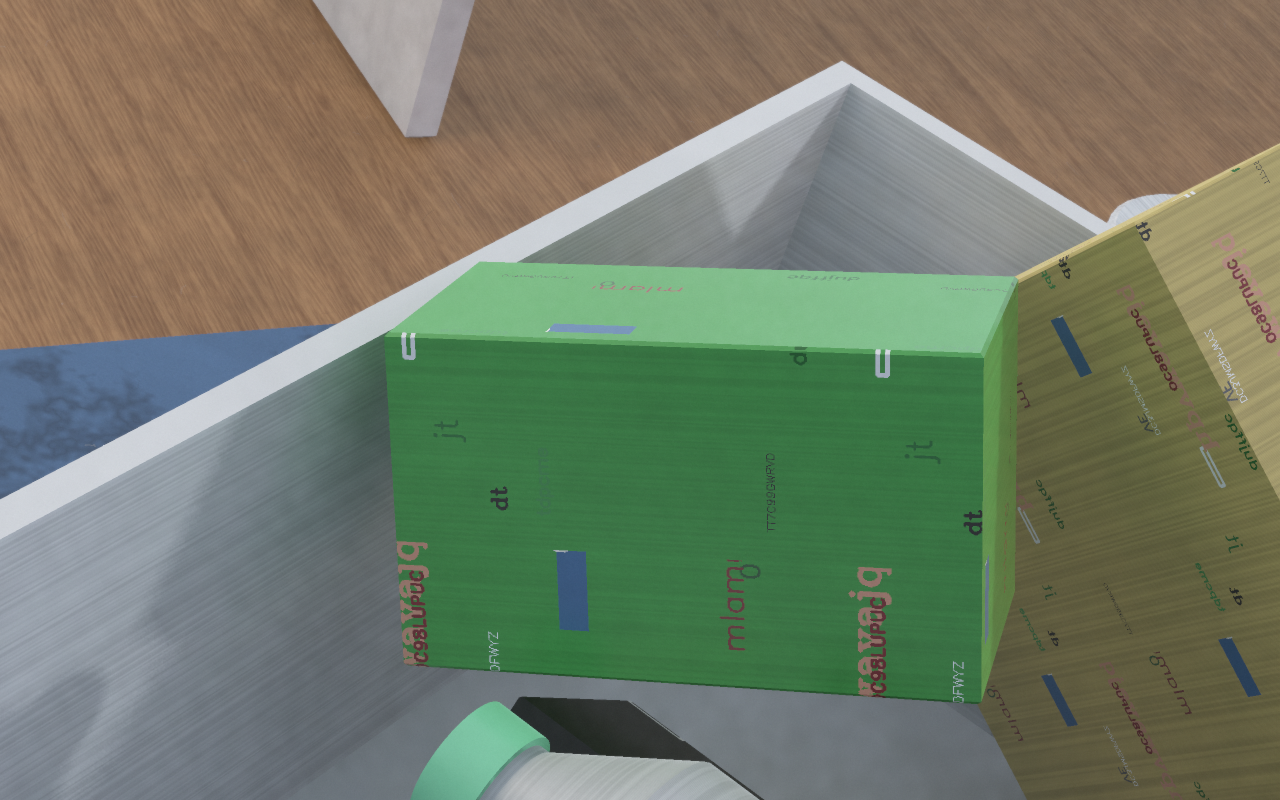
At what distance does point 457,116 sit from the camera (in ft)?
7.420

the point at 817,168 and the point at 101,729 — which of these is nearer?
the point at 101,729

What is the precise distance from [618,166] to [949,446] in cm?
176.5

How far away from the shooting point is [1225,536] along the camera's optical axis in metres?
0.565

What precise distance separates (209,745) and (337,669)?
4.9 centimetres

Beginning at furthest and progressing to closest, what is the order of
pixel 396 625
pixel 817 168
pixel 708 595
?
pixel 817 168 → pixel 396 625 → pixel 708 595

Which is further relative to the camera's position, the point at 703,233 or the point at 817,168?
the point at 817,168

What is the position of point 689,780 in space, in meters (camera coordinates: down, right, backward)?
(0.076, 0.010, -0.514)

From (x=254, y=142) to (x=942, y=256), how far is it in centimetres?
147.3

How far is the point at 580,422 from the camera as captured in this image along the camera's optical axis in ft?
1.777

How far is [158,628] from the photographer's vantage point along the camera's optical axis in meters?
0.568

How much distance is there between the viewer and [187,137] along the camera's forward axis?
6.947 ft

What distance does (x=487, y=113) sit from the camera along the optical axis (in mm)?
2280

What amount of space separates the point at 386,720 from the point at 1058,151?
1.904 meters

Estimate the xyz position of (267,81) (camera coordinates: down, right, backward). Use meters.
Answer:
(-0.274, -0.320, -2.218)

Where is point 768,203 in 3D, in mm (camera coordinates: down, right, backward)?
(-56, 36, -731)

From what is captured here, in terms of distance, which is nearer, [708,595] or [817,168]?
[708,595]

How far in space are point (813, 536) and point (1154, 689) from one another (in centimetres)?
12.6

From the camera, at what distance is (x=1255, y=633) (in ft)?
1.876

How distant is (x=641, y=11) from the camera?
250.8 cm

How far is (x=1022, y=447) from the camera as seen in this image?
24.41 inches

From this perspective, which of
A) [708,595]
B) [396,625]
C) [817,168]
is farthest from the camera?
[817,168]

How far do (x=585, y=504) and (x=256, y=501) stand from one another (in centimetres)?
7.8
